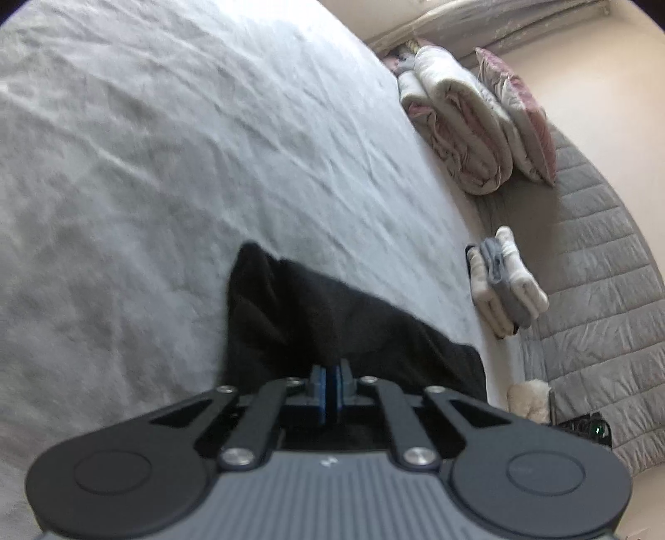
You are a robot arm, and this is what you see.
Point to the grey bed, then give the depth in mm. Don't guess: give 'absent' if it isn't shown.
166,145, 160 millimetres

